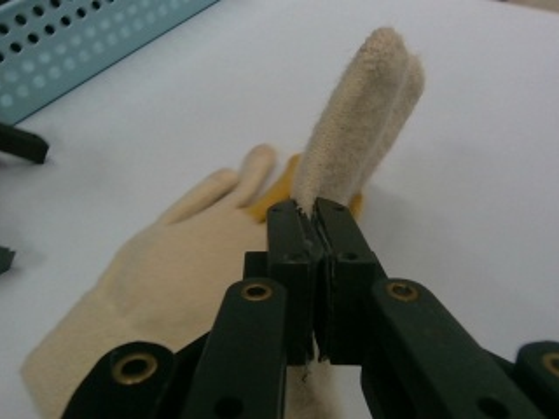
### How far off is the flat glove @ 165,262 from whoever took this picture? No need to be exact. Say it as you would aloud.
two hundred ten millimetres

### In this image, which is closer: the spot at 53,320 or the held glove @ 360,112?
the held glove @ 360,112

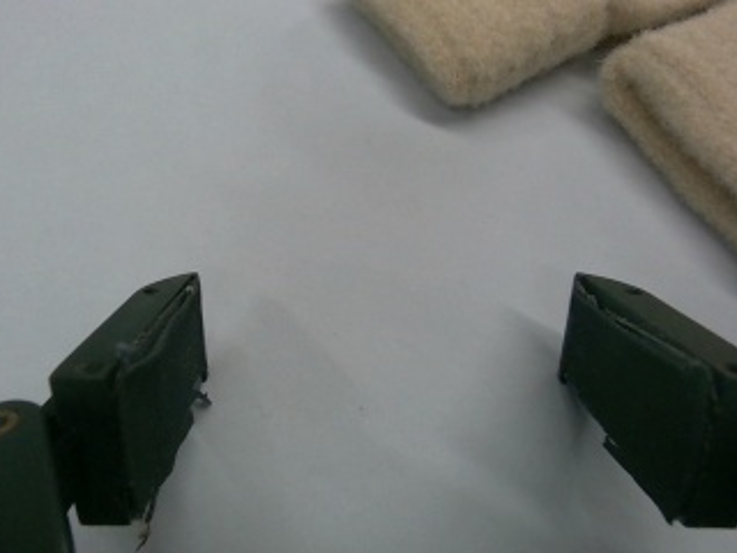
### How far off is the cream gloves @ 705,148 from whoever took this picture? No need to be exact. Say it as you would aloud.
one hundred nineteen millimetres

### In this image, which is closer: the spot at 673,436 or the spot at 282,524?
the spot at 673,436

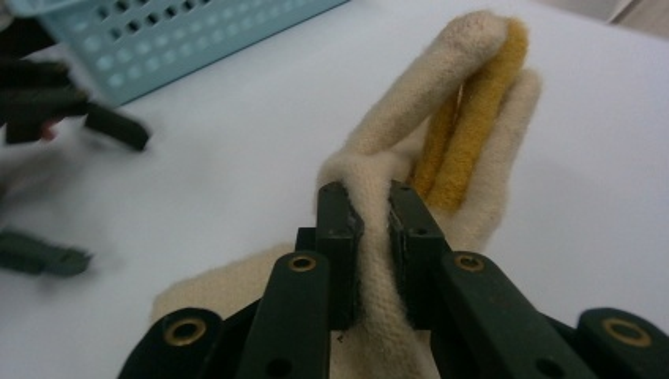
### How far off is the cream glove @ 441,158 from whoever took this picture? No need to be exact. Say it as you would aloud.
one hundred twenty-one millimetres

### In this image, which is closer: the spot at 264,212 or the spot at 418,101?
the spot at 418,101

